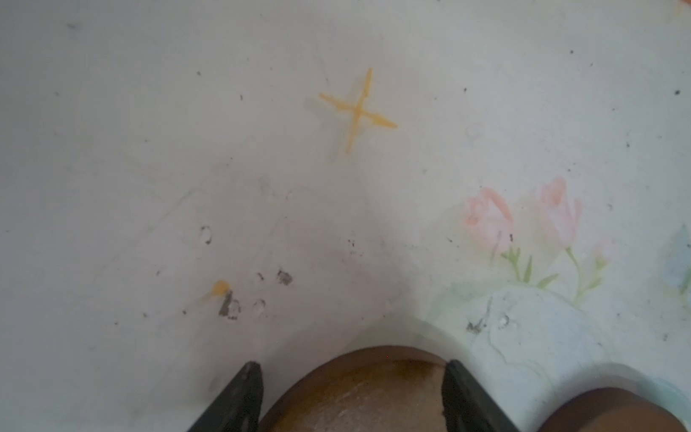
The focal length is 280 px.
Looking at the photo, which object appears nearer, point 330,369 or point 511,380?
point 330,369

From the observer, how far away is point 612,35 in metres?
0.135

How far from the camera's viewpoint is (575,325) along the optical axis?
130 millimetres

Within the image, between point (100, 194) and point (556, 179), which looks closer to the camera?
point (100, 194)

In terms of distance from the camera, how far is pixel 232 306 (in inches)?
3.83

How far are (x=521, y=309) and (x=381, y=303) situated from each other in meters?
0.066

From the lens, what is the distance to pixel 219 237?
97mm

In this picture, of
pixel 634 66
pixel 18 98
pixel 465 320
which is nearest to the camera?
pixel 18 98

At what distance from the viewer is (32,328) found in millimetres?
86

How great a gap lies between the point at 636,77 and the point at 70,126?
9.32 inches

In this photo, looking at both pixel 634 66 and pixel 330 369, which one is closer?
pixel 330 369

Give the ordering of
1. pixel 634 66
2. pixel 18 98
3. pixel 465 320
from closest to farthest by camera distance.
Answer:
1. pixel 18 98
2. pixel 465 320
3. pixel 634 66

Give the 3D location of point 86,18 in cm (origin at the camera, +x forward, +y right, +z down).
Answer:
(8.9, -7.8, -5.6)

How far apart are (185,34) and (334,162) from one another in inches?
2.40

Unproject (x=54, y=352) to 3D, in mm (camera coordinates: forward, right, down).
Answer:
(87, -86, 38)

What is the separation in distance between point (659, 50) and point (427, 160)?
0.476ft

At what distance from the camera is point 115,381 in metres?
0.090

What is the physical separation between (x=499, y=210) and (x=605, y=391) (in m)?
0.098

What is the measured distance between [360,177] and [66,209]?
9.1 cm

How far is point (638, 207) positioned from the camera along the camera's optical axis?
0.455ft

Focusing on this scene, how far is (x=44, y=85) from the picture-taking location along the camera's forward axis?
8.6cm

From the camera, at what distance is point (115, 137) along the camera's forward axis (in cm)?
9.0

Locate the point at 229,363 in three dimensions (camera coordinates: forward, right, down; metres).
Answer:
(0.097, -0.039, 0.046)
